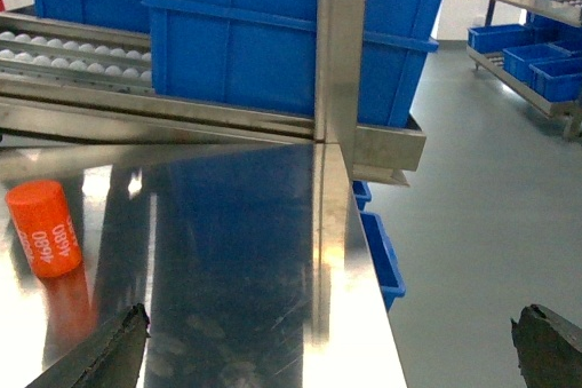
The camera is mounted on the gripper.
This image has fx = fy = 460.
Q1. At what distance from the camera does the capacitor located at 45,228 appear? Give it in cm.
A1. 41.1 cm

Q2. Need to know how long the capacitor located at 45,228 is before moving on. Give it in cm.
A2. 9.3 cm

